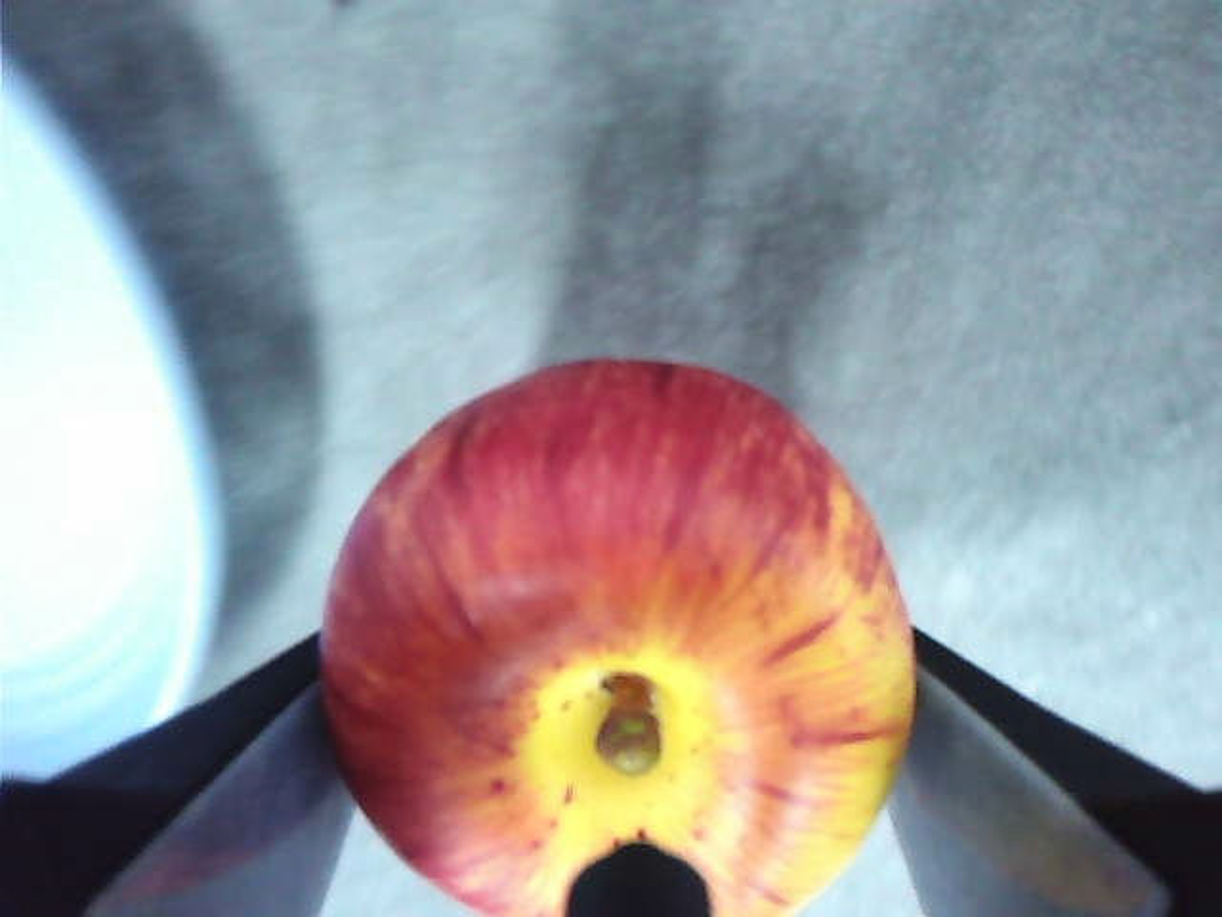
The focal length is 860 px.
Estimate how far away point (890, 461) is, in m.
0.149
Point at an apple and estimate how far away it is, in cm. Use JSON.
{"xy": [621, 633], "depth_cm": 8.1}
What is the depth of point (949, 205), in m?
0.131
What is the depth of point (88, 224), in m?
0.154
